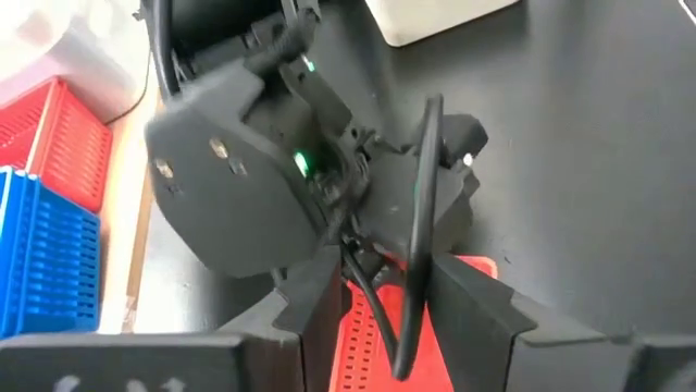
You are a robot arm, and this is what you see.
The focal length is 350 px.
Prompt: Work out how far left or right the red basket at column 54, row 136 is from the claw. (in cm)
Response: Left by 24.3 cm

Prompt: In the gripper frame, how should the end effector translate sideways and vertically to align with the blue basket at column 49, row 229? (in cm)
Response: Left by 22.1 cm; down by 4.7 cm

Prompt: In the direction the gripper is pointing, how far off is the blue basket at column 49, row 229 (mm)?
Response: 124 mm

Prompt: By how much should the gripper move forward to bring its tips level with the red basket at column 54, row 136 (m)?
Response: 0.176 m

